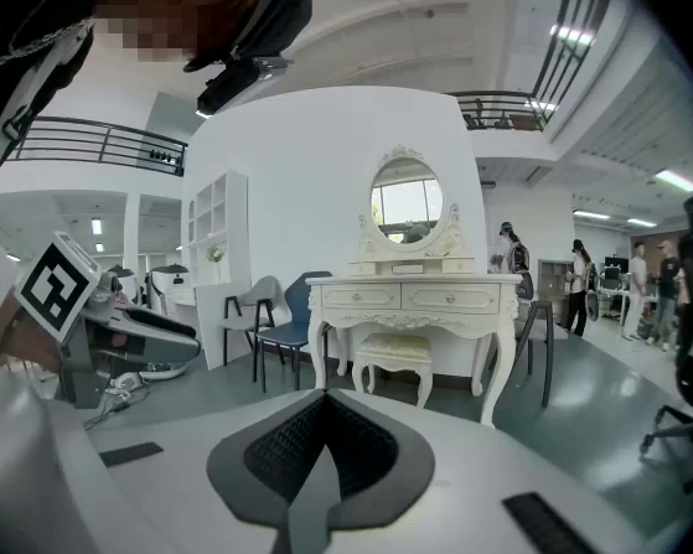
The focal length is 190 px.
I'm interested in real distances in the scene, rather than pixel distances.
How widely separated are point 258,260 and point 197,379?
4.015 ft

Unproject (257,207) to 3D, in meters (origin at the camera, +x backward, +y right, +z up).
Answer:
(-1.717, -0.882, 0.715)

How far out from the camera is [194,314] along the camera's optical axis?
1384mm

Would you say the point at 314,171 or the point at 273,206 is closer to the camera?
the point at 314,171

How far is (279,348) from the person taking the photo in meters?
1.557

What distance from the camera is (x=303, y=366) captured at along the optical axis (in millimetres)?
1474

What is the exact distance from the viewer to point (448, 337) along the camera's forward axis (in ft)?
3.612

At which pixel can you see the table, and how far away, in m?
(415, 299), 0.781 m

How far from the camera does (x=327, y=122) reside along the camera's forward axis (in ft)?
4.422

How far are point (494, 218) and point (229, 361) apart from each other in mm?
3908

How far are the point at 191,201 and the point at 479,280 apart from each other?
301.9 cm

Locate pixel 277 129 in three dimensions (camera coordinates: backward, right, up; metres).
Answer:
(-1.583, -0.669, 1.521)

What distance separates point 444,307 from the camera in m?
0.720

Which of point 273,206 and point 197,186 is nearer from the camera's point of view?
point 273,206

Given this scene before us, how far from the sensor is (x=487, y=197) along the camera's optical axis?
97.31 inches

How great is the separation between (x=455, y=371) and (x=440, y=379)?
0.116m

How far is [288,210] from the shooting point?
5.094 feet

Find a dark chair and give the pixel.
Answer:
[538,330]

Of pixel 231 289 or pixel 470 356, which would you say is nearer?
pixel 470 356
